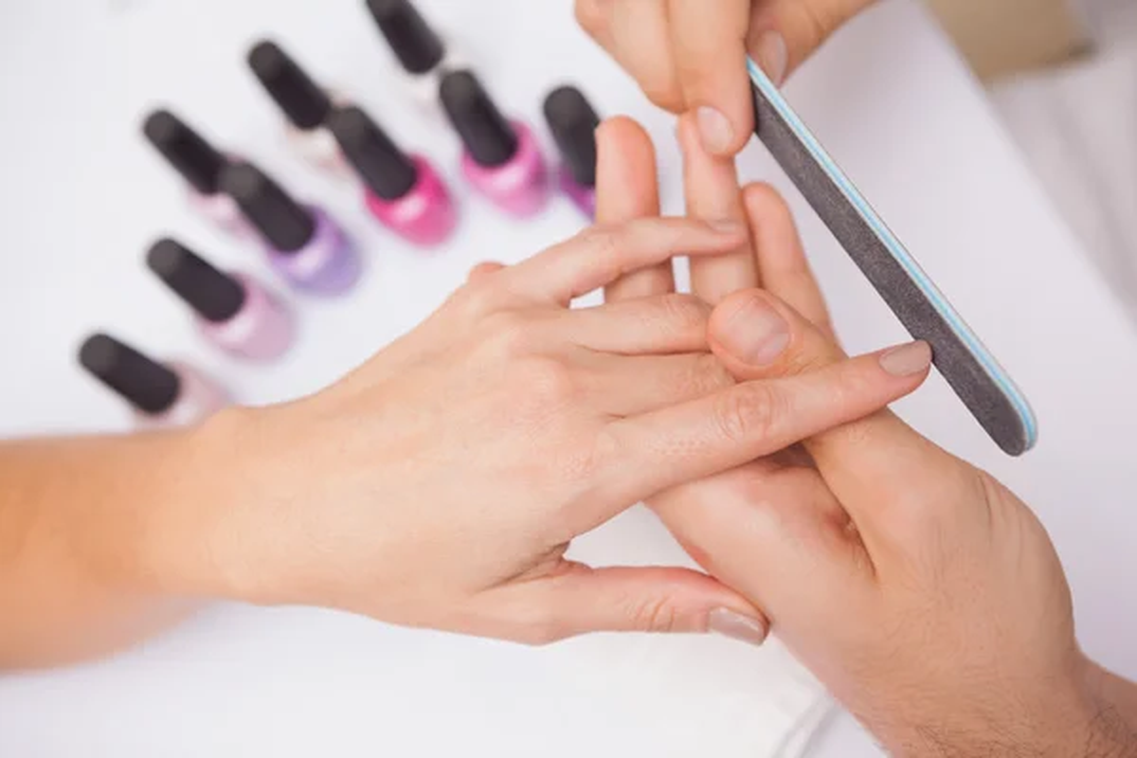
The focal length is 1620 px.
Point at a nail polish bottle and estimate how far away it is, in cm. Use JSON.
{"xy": [224, 304], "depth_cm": 54.6}
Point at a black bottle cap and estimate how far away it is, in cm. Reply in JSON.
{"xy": [575, 133], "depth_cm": 52.3}
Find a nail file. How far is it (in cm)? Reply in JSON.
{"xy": [893, 273], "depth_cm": 41.4}
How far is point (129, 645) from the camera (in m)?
0.52
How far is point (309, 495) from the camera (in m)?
0.46
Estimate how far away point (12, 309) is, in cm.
59.1
